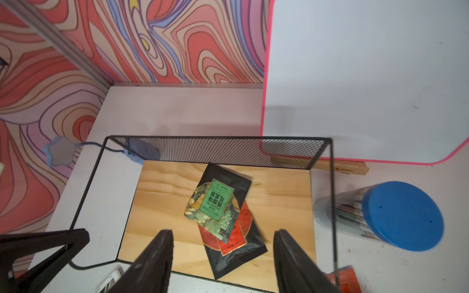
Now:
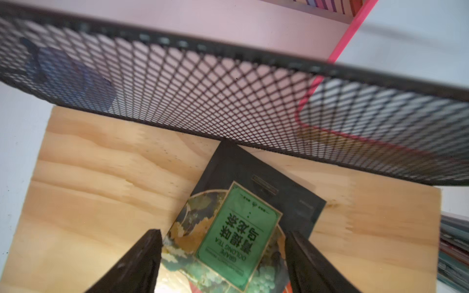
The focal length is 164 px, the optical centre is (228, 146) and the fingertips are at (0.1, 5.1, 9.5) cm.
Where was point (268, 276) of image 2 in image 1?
[228, 214]
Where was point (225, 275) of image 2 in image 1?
[211, 216]
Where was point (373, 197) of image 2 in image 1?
[277, 178]
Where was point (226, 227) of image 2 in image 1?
[210, 197]
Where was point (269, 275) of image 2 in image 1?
[229, 214]
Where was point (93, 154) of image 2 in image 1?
[159, 176]
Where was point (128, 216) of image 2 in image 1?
[172, 199]
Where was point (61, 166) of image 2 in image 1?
[147, 182]
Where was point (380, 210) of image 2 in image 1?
[280, 183]
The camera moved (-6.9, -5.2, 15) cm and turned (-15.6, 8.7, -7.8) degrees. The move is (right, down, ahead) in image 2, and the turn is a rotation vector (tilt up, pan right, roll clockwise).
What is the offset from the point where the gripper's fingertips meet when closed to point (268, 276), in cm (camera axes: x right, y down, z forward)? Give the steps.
In image 1: (228, 214)
Lens distortion: small
Without the rotation = (228, 214) rotated by (15.6, -8.7, 7.8) degrees = (198, 164)
Disparity in y = 164 - 276 = -112 px
Pixels from centre = 164 - 146 = 18 px
Depth = (focal length * move down - pixels from centre * move ahead) / disparity = (164 * (-5.2) - 18 * 15) / (-112) = (-852.8 - 270) / (-112) = -1122.8 / (-112) = 10.0 cm
Right of the camera ≈ 2.5 cm
Down from the camera ≈ 7.4 cm
Offset = (right, down, depth) - fingertips = (2.5, 7.4, 10.0) - (0.1, 5.1, 9.5) = (2.4, 2.3, 0.5) cm
If I closed now, would that point be between the fingertips? no
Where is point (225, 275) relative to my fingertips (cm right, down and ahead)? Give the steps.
In image 1: (211, 216)
Lens distortion: small
Without the rotation = (211, 216) rotated by (15.6, -8.7, 7.8) degrees = (181, 165)
Disparity in y = 165 - 275 = -110 px
Pixels from centre = 165 - 146 = 19 px
Depth = (focal length * move down - pixels from centre * move ahead) / disparity = (164 * (-5.2) - 19 * 15) / (-110) = (-852.8 - 285) / (-110) = -1137.8 / (-110) = 10.3 cm
Right of the camera ≈ -0.2 cm
Down from the camera ≈ 7.5 cm
Offset = (right, down, depth) - fingertips = (-0.2, 7.5, 10.3) - (0.1, 5.1, 9.5) = (-0.3, 2.4, 0.8) cm
If I closed now, would that point be between the fingertips? no
